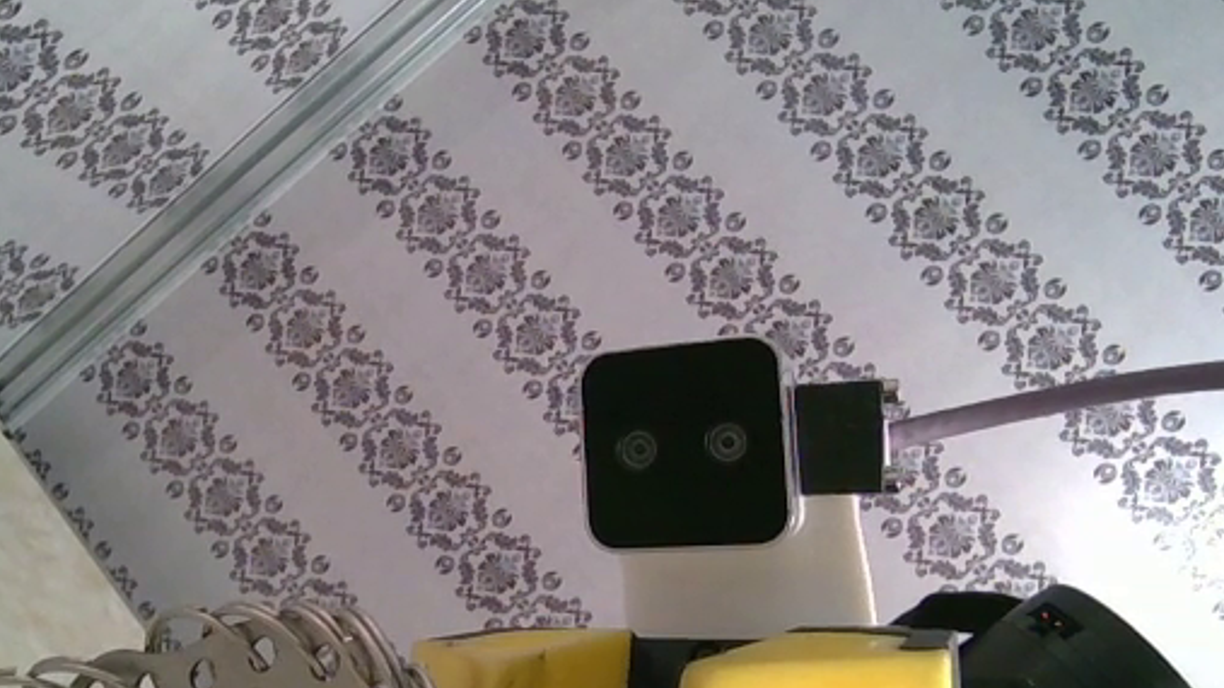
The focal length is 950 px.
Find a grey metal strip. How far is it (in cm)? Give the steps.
Position in the image: (426, 22)
Endpoints: (281, 107), (322, 154)
Span in the image = sqrt((322 - 281)^2 + (154 - 107)^2) = 62 px
True span: about 4.5 cm
Distance = focal length * true span / span in the image = 950 * 4.5 / 62 = 69.0 cm
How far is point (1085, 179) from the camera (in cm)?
65.1
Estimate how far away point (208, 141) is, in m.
0.686
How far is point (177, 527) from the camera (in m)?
0.745
